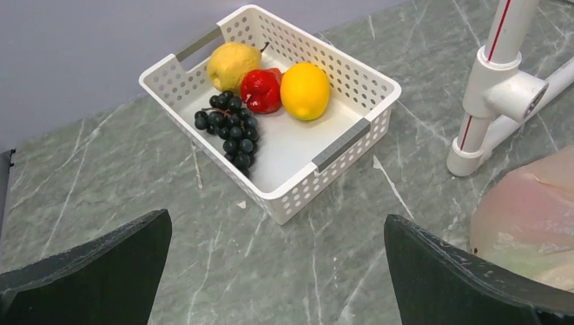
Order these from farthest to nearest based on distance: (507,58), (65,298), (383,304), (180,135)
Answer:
1. (180,135)
2. (383,304)
3. (507,58)
4. (65,298)

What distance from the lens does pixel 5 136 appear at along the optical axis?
1.990ft

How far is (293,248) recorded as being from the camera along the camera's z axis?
427 mm

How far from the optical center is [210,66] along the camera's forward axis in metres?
0.548

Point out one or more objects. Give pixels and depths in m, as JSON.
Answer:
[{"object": "bag", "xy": [568, 218], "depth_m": 0.291}, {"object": "red fruit", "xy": [261, 90], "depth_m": 0.515}, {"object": "lemon", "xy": [231, 63], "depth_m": 0.537}, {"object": "orange-yellow fruit", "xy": [306, 90], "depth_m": 0.493}]

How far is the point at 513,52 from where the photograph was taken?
0.290m

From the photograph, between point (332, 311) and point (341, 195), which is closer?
point (332, 311)

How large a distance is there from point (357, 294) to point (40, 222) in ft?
1.430

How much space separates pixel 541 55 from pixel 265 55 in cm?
40.9

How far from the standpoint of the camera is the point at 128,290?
11.3 centimetres

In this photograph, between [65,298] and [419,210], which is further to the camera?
[419,210]

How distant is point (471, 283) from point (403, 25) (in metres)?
0.616

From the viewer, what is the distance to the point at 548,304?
0.065 meters

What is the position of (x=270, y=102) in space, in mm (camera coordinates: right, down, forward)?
(-22, -83, 522)

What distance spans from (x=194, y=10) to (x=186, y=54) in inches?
2.64

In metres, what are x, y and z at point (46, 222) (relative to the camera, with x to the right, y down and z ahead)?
(-0.330, 0.083, 0.511)

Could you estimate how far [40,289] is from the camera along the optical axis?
7.4 centimetres

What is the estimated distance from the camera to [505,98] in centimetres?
30.9
